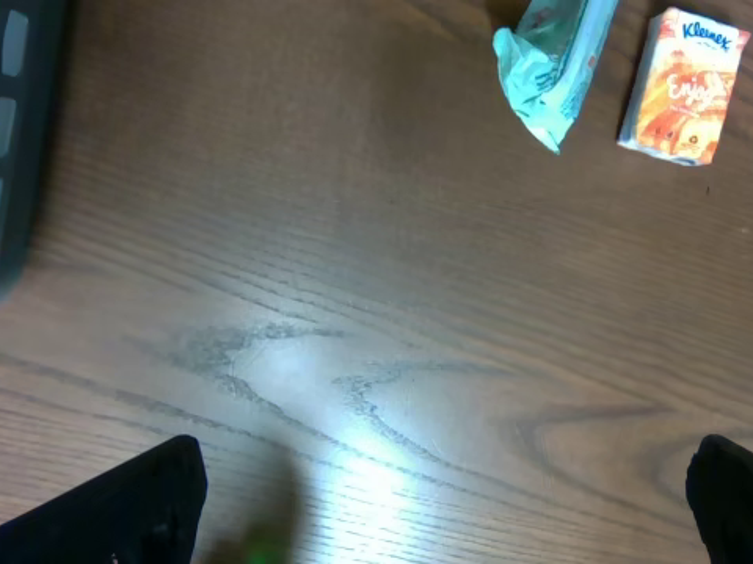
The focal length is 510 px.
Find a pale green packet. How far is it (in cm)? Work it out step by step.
Pixel: (551, 52)
Endpoints: (493, 43), (591, 78)
Span in the image = √((591 − 493)² + (78 − 43)²) = 104 px
Real span ≈ 5.6 cm
Distance = focal length × real span / span in the image = 510 × 5.6 / 104 = 27.5 cm
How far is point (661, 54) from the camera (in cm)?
27.3
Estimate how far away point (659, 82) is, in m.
0.276
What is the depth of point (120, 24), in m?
0.266
